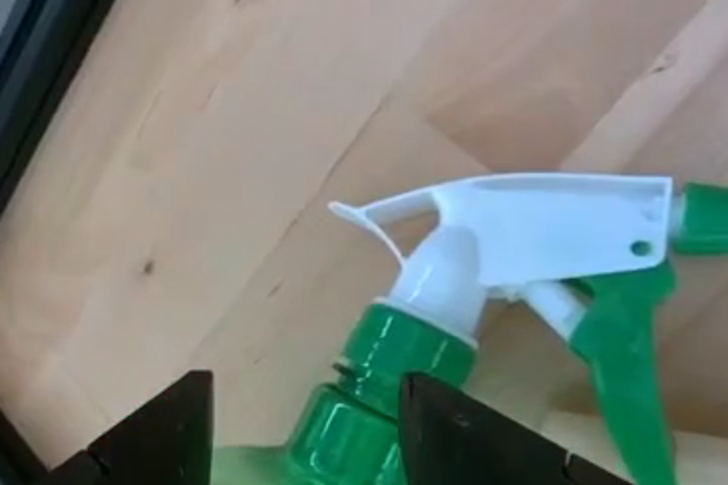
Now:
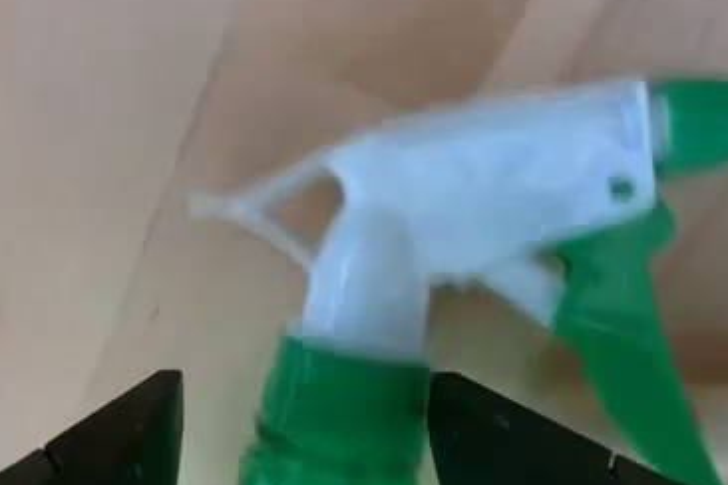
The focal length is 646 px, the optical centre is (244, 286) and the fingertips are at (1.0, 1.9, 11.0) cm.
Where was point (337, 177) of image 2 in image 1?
[437, 204]
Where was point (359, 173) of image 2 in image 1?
[453, 203]
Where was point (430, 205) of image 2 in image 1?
[500, 234]
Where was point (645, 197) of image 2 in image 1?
[656, 259]
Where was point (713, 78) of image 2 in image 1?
[722, 187]
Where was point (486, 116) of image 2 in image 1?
[554, 181]
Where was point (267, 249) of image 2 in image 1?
[375, 253]
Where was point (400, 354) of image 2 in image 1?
[457, 334]
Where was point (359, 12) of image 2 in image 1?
[481, 98]
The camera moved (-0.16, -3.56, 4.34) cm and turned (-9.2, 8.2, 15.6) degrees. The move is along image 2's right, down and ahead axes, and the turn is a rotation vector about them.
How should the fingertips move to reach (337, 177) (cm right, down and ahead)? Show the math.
In image 1: (437, 204)
Lens distortion: small
Corrected for the turn = (437, 204) rotated by (9.2, -8.2, -15.6) degrees = (303, 63)
Shift in y = 63 - 177 = -114 px
Pixels from centre = 63 - 286 = -223 px
Depth = (focal length * move down - pixels from centre * move ahead) / shift = (646 * (-3.56) - (-223) * 4.34) / (-114) = (-2299.76 - (-967.82)) / (-114) = -1331.94 / (-114) = 11.7 cm
Right of the camera = (x - centre x) * depth / focal length = (337 - 244) * 11.7 / 646 = 1.7 cm
Down from the camera = (y - centre y) * depth / focal length = (177 - 286) * 11.7 / 646 = -2.0 cm
Offset = (right, down, depth) - fingertips = (1.7, -2.0, 11.7) - (1.0, 1.9, 11.0) = (0.7, -3.9, 0.7) cm
Between the fingers? no
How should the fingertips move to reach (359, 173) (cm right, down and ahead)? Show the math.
In image 1: (453, 203)
Lens distortion: small
Corrected for the turn = (453, 203) rotated by (9.2, -8.2, -15.6) degrees = (318, 58)
Shift in y = 58 - 173 = -115 px
Pixels from centre = 58 - 286 = -228 px
Depth = (focal length * move down - pixels from centre * move ahead) / shift = (646 * (-3.56) - (-228) * 4.34) / (-115) = (-2299.76 - (-989.52)) / (-115) = -1310.24 / (-115) = 11.4 cm
Right of the camera = (x - centre x) * depth / focal length = (359 - 244) * 11.4 / 646 = 2.0 cm
Down from the camera = (y - centre y) * depth / focal length = (173 - 286) * 11.4 / 646 = -2.0 cm
Offset = (right, down, depth) - fingertips = (2.0, -2.0, 11.4) - (1.0, 1.9, 11.0) = (1.0, -3.9, 0.4) cm
Between the fingers? no
